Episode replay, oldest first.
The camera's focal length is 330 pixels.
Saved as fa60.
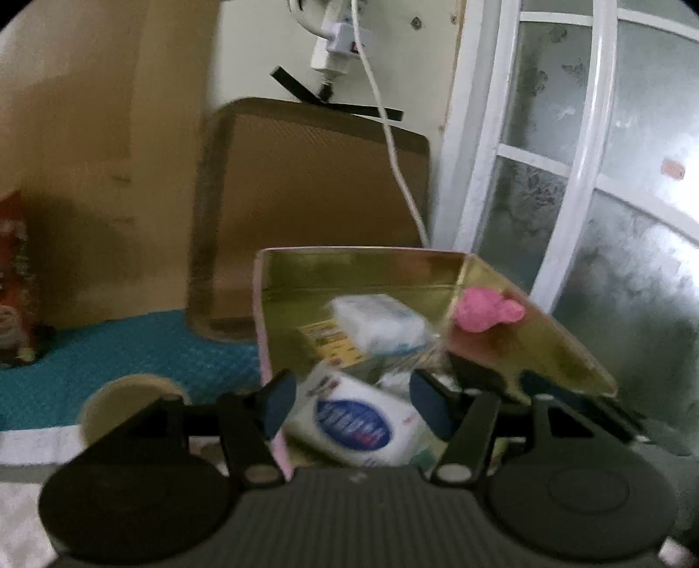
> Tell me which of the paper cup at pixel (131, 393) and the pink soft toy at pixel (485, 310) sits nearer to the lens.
the paper cup
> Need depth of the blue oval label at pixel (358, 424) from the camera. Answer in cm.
21.7 cm
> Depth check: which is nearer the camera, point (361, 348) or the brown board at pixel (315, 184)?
point (361, 348)
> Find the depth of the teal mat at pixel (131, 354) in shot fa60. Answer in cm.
27.8 cm
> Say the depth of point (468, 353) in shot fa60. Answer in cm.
35.2 cm
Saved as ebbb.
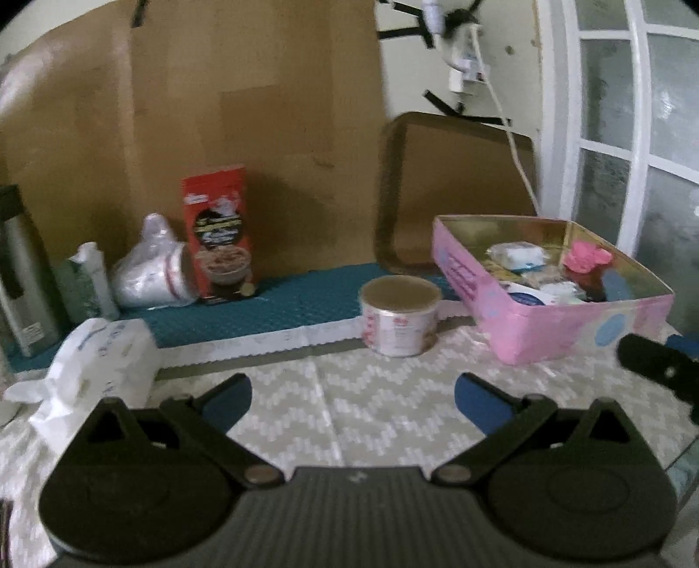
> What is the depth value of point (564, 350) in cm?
28.9 cm
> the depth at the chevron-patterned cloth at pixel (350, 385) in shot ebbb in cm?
28.5 cm
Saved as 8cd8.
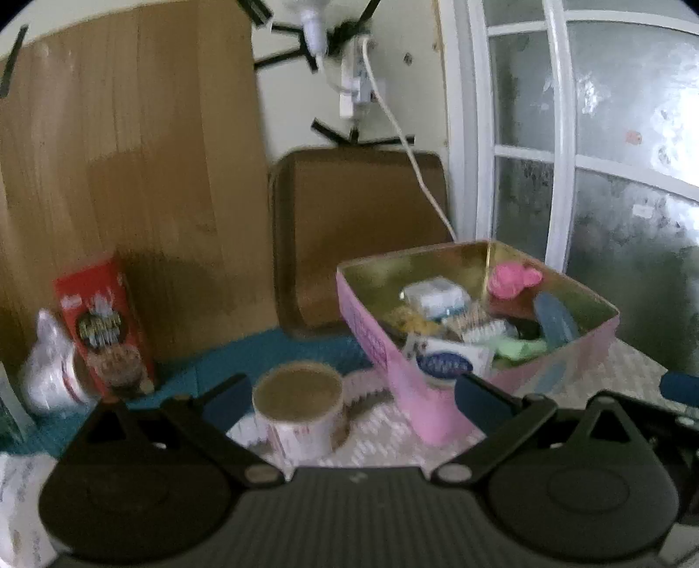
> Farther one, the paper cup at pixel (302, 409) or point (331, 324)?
point (331, 324)
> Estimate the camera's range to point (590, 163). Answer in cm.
39.1 cm
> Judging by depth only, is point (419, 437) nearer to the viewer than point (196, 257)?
yes
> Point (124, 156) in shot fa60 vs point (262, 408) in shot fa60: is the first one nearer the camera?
no
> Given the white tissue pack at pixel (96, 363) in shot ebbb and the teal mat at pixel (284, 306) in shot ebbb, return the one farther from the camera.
the teal mat
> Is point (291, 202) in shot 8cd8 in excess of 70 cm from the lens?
no
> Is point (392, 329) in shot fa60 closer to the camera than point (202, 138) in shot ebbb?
yes
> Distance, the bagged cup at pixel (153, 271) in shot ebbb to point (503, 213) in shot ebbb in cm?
63.3 cm
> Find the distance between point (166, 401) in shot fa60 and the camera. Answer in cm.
8.3 cm
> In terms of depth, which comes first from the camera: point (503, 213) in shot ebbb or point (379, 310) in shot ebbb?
point (379, 310) in shot ebbb
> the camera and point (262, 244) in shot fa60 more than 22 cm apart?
yes
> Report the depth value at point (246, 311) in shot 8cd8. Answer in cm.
49.6 cm
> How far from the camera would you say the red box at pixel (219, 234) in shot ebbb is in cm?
38.9 cm
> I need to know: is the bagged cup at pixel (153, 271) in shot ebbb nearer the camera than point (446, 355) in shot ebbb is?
no
